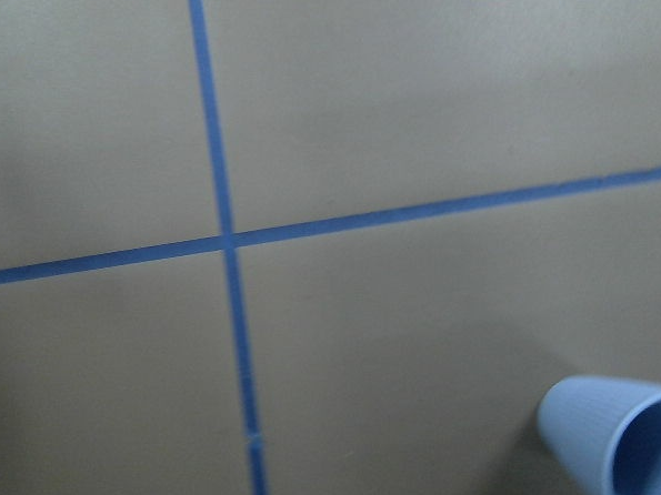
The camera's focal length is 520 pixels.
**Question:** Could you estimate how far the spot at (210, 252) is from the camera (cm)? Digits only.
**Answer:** 35.7

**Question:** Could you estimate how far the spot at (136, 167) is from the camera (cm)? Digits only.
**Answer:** 36.0

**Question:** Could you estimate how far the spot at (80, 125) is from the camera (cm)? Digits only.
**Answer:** 36.1

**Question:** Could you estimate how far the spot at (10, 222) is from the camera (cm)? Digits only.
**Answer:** 35.5

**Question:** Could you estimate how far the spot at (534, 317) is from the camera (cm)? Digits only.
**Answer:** 35.9

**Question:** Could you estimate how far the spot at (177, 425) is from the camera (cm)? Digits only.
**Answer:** 34.7

